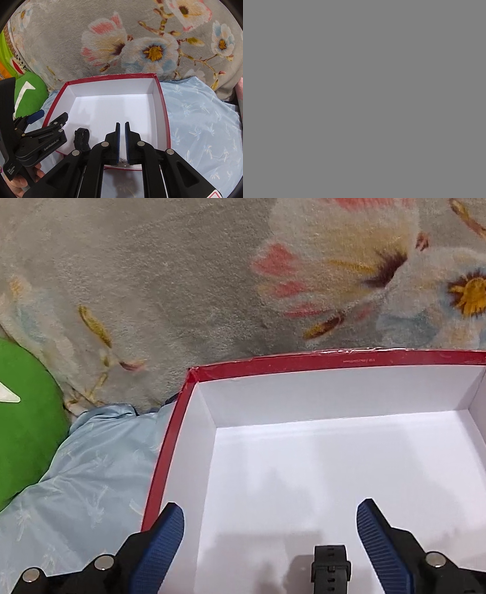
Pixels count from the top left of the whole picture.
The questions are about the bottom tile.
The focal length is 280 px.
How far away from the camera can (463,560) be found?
15.8 cm

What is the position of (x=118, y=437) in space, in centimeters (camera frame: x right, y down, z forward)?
(-17.9, 5.4, 37.3)

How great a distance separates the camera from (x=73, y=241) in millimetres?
248

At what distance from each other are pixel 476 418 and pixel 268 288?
28.7 cm

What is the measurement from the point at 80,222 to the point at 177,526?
1.050 ft

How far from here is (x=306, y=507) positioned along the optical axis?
0.237 metres

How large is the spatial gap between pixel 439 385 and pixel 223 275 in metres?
0.259

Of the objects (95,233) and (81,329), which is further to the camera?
(81,329)

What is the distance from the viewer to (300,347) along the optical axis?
0.346 metres

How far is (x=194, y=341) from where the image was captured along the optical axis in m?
0.354

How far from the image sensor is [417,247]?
227 mm

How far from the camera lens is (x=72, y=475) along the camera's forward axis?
33.8 centimetres

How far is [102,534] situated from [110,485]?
6.6 centimetres

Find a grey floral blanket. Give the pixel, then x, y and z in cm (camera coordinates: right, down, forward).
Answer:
(269,244), at (2.2, -15.1, 25.1)

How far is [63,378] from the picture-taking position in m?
0.416

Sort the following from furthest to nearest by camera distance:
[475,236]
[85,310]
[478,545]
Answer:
1. [85,310]
2. [475,236]
3. [478,545]

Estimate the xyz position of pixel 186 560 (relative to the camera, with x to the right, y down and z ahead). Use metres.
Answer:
(-0.049, 0.134, 0.203)

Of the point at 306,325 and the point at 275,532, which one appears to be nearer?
the point at 275,532
